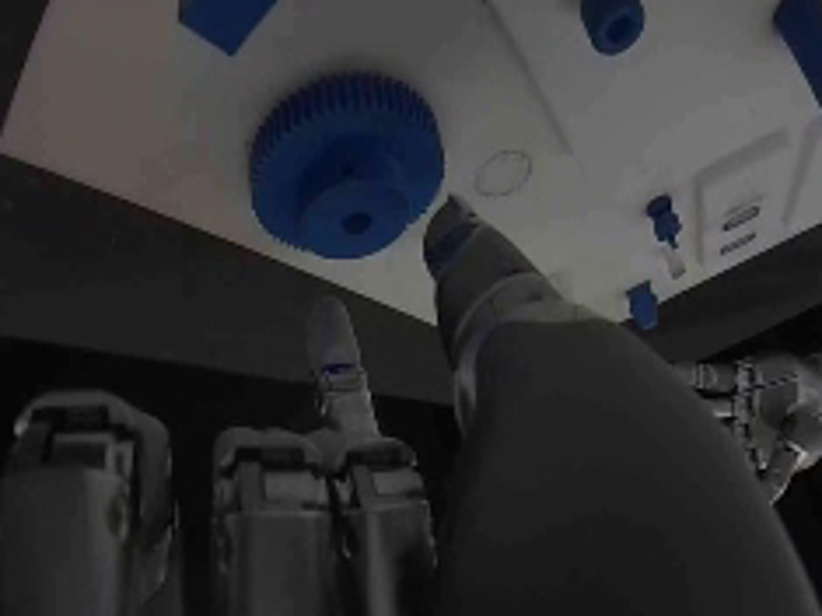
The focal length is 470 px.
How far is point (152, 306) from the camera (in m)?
0.18
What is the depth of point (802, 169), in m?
0.21
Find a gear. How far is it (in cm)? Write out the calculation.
Position in the image: (348, 166)
Endpoints: (346, 75), (346, 257)
Span in pixels = 257 - 75 = 182 px
Real span ~ 4.7 cm
Depth = focal length * real span / span in pixels = 470 * 4.7 / 182 = 12.1 cm
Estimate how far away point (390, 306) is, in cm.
24.4
